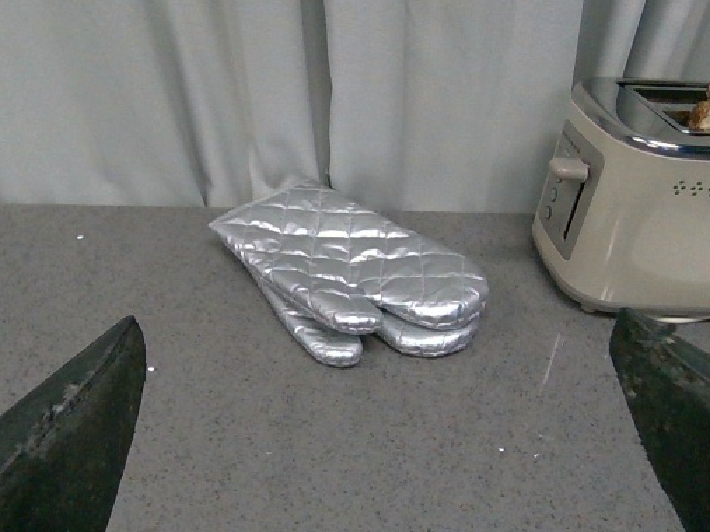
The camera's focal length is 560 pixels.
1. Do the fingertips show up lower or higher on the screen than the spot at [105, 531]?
Higher
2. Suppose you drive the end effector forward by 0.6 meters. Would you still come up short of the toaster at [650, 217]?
No
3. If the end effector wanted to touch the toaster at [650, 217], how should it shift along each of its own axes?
Right 0.266 meters / down 0.157 meters / forward 0.323 meters
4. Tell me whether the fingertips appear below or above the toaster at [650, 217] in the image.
Below
